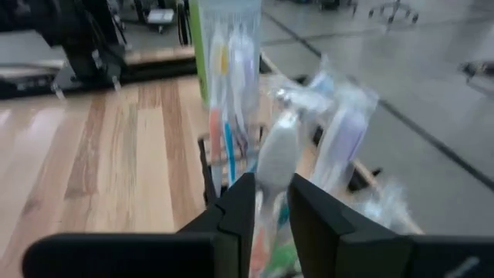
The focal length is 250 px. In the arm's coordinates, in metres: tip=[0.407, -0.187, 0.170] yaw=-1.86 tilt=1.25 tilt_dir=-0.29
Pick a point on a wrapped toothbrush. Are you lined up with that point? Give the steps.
Wrapped toothbrush: pixel (277, 157)
Going straight down, the gripper lands at: (271, 181)
Error right in the picture ≈ 0.001 m
Error up in the picture ≈ -0.003 m
Picture right, in the arm's axes = (cos(yaw), sin(yaw)) = (cos(-1.86), sin(-1.86)) = (-0.285, -0.958)
Picture up, in the arm's axes = (-sin(yaw), cos(yaw)) = (0.958, -0.285)
Move = error right × picture right + error up × picture up = 0.001 × (-0.285, -0.958) + (-0.003) × (0.958, -0.285) = (-0.003, 0.000) m
New position = tip + move = (0.407, -0.187) + (-0.003, 0.000) = (0.404, -0.187) m
Distance to move = √((-0.003)² + 0.000²) = 0.003 m
Lined up (within 0.02 m)? 0.003 < 0.02, so yes
